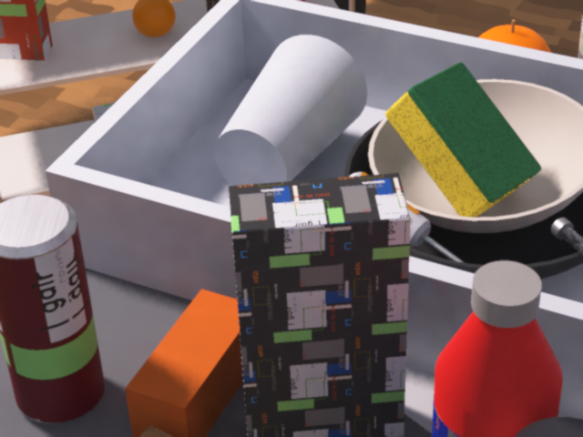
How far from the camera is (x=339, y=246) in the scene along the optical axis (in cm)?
64.8

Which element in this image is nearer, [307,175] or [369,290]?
[369,290]

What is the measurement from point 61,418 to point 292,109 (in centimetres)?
26.7

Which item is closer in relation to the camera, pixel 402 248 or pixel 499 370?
pixel 499 370

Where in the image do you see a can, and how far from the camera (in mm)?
(47, 311), 712 mm

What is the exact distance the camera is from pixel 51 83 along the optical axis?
72.24 inches

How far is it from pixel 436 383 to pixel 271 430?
0.472 ft

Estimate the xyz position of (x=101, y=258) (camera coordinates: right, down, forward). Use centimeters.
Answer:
(-12.5, 2.6, 86.5)

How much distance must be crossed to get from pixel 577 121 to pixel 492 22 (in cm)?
144.3

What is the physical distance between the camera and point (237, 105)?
3.350 ft

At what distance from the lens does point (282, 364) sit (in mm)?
695

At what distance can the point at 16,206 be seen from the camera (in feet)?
2.35

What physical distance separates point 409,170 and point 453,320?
17.4 centimetres

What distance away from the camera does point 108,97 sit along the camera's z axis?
7.043 feet

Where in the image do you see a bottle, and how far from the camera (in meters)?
[497,360], 0.584 meters

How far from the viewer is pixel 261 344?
0.69 meters

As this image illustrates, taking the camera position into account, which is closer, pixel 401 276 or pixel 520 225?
pixel 401 276

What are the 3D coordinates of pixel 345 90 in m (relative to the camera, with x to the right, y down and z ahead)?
(0.038, -0.090, 0.931)

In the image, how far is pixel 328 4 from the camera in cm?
197.9
